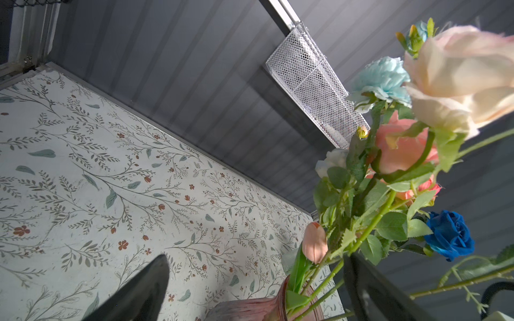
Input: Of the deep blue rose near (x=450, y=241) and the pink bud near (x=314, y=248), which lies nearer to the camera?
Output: The pink bud
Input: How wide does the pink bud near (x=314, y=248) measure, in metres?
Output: 0.03 m
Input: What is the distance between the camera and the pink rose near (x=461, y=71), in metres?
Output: 0.10 m
